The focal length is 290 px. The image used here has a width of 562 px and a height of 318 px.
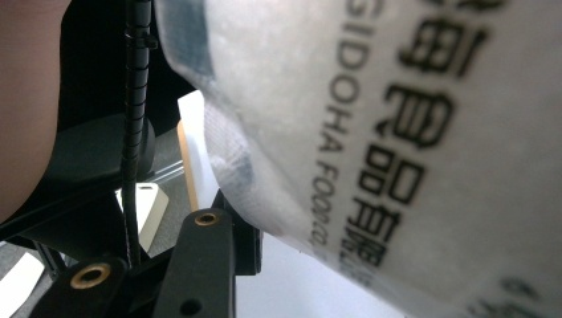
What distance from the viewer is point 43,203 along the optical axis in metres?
0.23

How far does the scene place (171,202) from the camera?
1.23 meters

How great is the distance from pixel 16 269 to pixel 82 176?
141.2 cm

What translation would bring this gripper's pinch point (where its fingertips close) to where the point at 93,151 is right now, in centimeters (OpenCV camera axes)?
(-17.0, -1.3, 13.4)

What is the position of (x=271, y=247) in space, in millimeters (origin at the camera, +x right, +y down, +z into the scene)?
(-7, 69, 224)

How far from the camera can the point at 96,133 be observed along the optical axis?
10.44 inches

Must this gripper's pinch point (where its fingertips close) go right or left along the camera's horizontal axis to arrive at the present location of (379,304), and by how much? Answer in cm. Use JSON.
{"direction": "right", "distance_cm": 5.2}

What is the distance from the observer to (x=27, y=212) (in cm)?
22.7

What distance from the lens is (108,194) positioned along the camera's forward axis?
0.26 m

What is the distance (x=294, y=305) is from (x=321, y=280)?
0.02 metres

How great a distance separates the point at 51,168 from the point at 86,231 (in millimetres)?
72

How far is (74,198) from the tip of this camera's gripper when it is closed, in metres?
0.21

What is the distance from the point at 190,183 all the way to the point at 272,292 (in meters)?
0.14

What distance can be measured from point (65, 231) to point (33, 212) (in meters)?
0.04

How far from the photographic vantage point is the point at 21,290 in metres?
1.18

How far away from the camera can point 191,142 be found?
328mm

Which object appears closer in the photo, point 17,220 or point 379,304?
point 379,304

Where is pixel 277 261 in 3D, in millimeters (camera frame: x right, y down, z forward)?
(-2, 77, 214)

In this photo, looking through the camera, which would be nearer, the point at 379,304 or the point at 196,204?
the point at 379,304

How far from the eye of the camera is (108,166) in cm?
23.3

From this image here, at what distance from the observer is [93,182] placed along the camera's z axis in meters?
0.23

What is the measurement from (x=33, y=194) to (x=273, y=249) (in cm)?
19.3

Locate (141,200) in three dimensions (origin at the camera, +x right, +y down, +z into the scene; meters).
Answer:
(-0.565, 0.171, 1.167)
